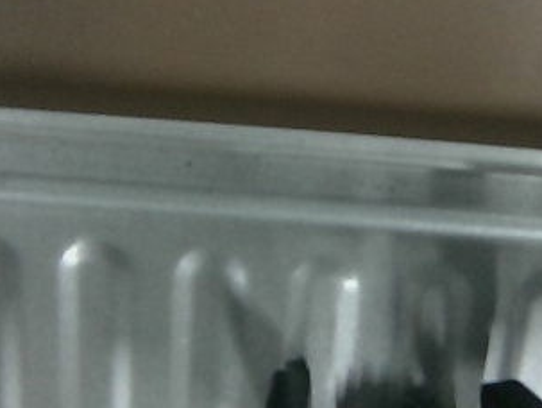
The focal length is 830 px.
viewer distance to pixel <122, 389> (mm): 154
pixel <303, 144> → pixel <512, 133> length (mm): 36
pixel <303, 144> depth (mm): 135
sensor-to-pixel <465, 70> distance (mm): 134
